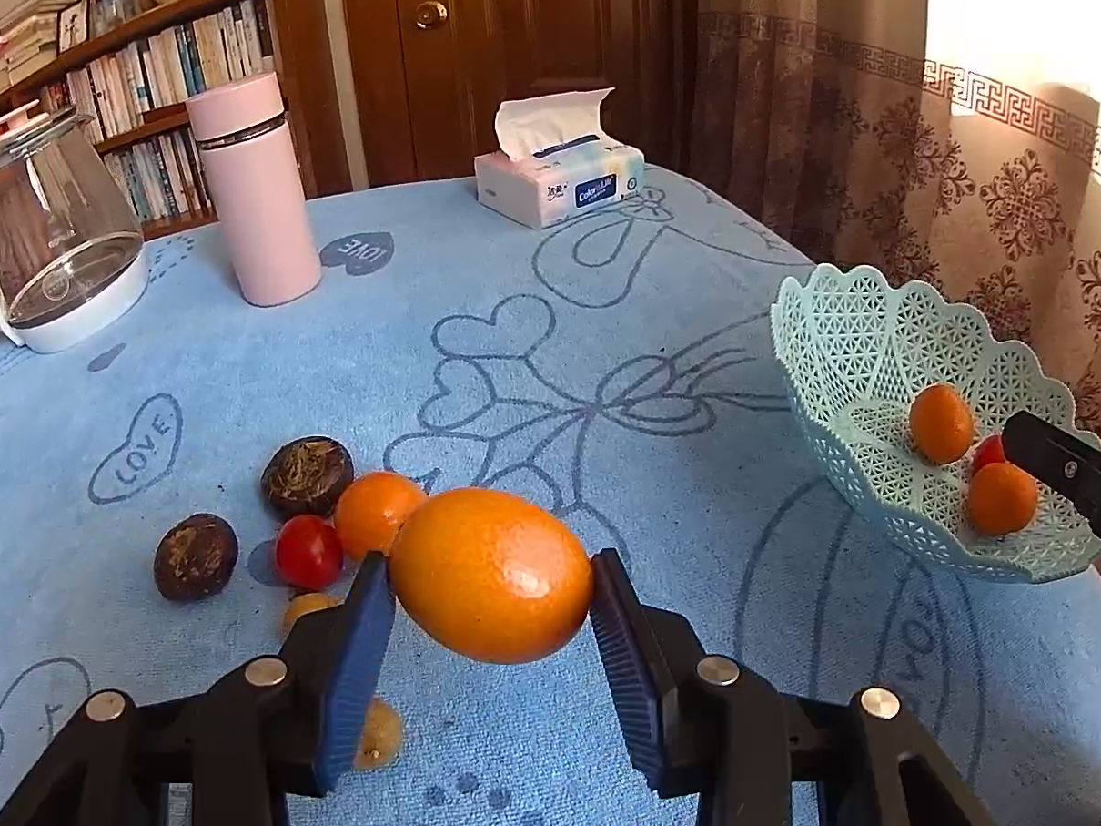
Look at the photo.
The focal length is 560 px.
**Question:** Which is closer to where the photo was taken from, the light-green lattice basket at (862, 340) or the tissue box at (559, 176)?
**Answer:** the light-green lattice basket

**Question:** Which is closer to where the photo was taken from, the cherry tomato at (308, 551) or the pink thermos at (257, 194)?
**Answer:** the cherry tomato

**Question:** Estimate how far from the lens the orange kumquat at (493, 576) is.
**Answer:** 10.1 cm

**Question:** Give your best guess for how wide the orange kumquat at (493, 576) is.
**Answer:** 4.2 cm

